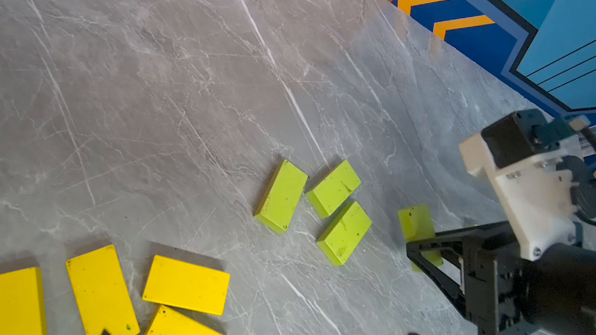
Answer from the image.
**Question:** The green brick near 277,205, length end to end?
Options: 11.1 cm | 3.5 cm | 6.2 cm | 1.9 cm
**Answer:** 6.2 cm

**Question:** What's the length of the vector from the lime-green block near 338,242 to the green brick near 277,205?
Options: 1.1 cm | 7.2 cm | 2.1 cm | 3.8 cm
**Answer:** 7.2 cm

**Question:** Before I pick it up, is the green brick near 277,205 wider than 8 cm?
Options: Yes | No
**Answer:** No

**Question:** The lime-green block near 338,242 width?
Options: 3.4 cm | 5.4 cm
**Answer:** 3.4 cm

